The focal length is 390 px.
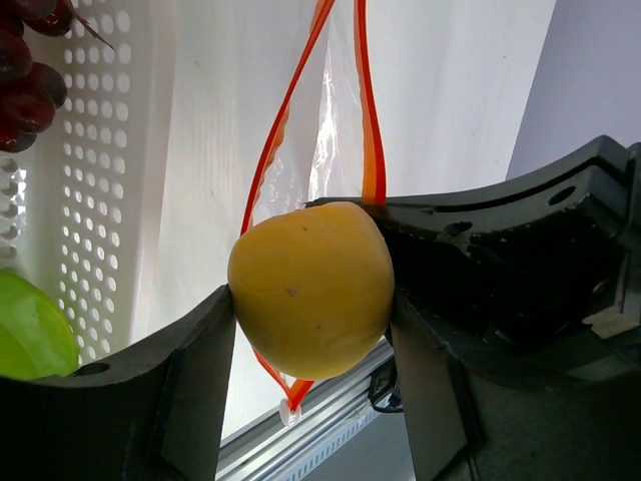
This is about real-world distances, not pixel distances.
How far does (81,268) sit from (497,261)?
19.8cm

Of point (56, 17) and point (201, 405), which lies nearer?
point (201, 405)

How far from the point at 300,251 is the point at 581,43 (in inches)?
29.45

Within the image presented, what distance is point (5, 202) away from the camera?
0.199 meters

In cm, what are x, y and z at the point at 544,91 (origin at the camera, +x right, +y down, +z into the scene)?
(39.4, -27.0, 68.5)

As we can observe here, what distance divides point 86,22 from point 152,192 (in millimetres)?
78

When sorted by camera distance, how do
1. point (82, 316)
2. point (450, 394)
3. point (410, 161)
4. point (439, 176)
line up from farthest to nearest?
point (439, 176) → point (410, 161) → point (82, 316) → point (450, 394)

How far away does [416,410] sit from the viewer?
10.3cm

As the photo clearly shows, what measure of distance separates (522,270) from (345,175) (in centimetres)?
28.2

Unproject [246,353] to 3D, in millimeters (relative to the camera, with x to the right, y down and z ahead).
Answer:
(-73, 105, 377)

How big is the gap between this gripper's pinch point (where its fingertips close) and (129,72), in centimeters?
11.8

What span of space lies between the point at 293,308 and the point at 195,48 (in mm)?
200

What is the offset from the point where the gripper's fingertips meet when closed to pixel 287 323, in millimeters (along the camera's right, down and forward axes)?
(-9, 5, -28)

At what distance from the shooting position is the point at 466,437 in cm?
6.8

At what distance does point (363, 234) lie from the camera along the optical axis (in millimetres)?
128

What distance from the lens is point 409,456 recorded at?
89.3 cm

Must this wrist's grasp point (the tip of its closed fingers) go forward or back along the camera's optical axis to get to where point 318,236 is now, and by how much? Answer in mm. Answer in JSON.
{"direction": "back", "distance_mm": 26}

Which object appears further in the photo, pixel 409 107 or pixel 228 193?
pixel 409 107

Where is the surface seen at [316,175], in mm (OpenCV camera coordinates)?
(-5, -63, 358)

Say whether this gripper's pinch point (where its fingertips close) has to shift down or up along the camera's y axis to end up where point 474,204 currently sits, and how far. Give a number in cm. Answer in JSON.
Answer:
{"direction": "up", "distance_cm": 3.4}

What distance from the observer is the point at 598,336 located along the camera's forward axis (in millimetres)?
96

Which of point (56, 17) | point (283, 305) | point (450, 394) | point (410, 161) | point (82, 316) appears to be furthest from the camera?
point (410, 161)

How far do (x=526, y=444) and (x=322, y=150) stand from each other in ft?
1.044

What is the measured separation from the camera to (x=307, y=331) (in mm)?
121

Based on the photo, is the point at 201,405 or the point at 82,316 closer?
the point at 201,405

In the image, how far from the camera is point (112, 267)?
0.187 metres

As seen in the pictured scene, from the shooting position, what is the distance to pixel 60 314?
19.7 centimetres
